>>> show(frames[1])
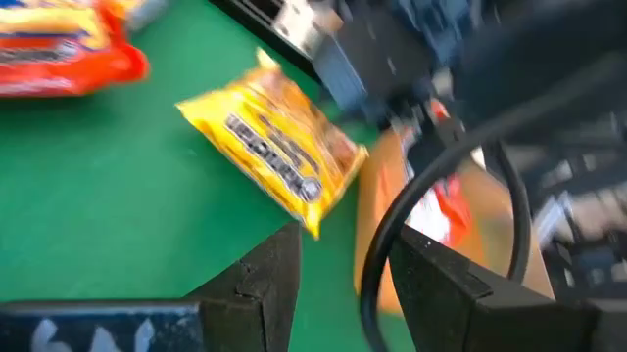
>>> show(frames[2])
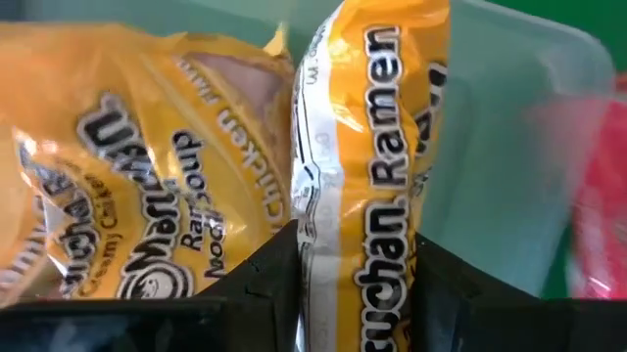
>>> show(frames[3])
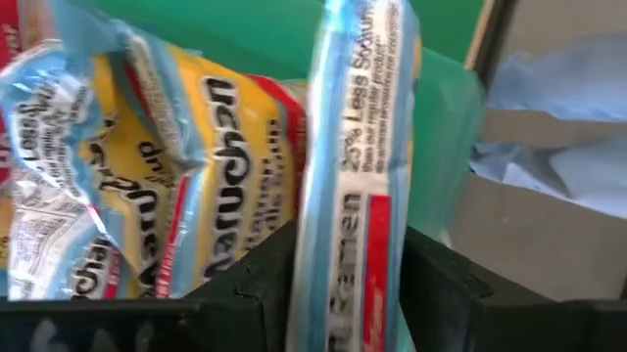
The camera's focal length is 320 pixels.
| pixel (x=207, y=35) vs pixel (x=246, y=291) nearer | pixel (x=246, y=291) |
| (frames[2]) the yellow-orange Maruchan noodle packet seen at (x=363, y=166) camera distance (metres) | 0.07 |
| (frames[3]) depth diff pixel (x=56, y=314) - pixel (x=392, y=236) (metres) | -0.04 |
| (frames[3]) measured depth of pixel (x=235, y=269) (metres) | 0.07 |
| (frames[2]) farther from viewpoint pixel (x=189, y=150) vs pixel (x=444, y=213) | pixel (x=444, y=213) |
